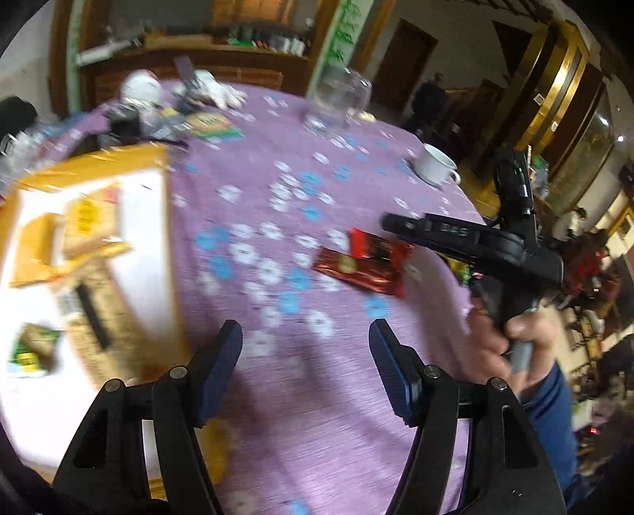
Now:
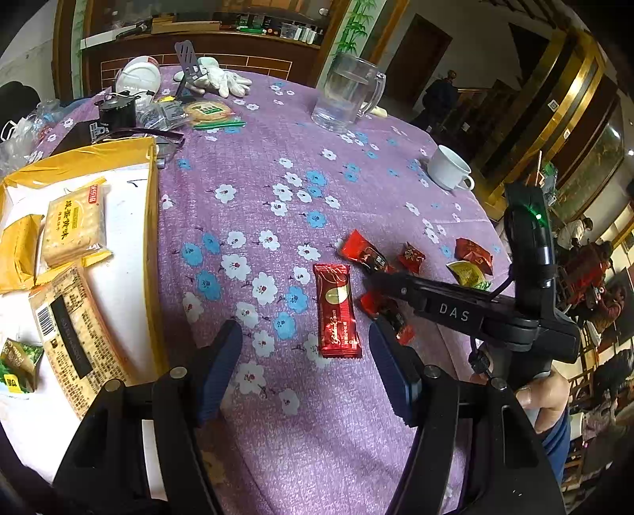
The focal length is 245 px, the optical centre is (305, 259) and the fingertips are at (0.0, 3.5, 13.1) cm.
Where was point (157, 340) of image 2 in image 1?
[177, 314]
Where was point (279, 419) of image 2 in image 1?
[289, 379]
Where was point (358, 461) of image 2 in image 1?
[365, 426]
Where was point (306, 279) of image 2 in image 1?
[306, 263]
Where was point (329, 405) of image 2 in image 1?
[334, 372]
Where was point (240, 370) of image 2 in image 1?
[252, 337]
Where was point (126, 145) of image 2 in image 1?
[136, 152]
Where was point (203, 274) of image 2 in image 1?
[215, 258]
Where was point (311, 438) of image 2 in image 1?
[319, 401]
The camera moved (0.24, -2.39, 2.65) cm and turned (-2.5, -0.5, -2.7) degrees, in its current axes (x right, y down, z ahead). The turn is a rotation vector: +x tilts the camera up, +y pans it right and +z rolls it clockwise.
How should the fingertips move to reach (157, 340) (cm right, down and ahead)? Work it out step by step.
Same point in image 1: (177, 314)
Lens distortion: too large to triangulate
Depth by eye ≈ 11.7 cm
Right of the camera ≈ -8.5 cm
Down from the camera ≈ 4.7 cm
From the fingertips = (right, down, depth) - fingertips = (-8.5, 4.7, 11.7) - (0.0, 3.5, 13.1) = (-8.5, 1.2, -1.4) cm
Between the fingers? no
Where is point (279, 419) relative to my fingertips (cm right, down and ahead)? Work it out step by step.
Same point in image 1: (289, 379)
Lens distortion: too large to triangulate
Depth by eye ≈ 13.4 cm
Right of the camera ≈ -1.6 cm
Down from the camera ≈ 10.4 cm
From the fingertips = (right, down, depth) - fingertips = (-1.6, 10.4, 13.4) - (0.0, 3.5, 13.1) = (-1.6, 6.9, 0.3) cm
Between the fingers? no
